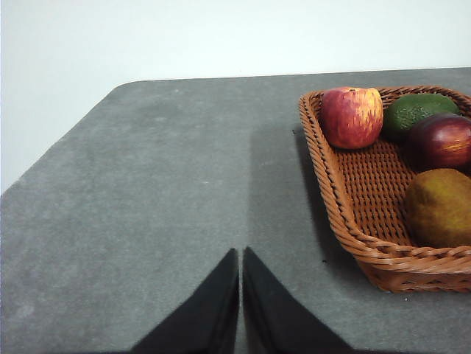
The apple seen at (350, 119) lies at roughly 0.362 metres from the camera.
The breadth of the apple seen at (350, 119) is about 0.066 metres.
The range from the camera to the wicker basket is 0.342 metres.
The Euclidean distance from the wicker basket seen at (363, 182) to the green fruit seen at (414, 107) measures 0.114 metres.
